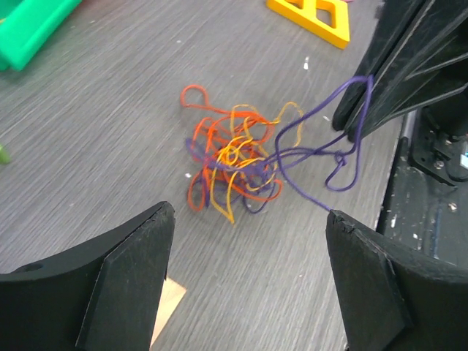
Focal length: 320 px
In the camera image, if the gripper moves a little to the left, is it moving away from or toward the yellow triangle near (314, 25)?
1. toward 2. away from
2. away from
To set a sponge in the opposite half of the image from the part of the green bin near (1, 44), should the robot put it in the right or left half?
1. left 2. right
2. right
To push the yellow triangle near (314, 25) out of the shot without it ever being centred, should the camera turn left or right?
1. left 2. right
1. left
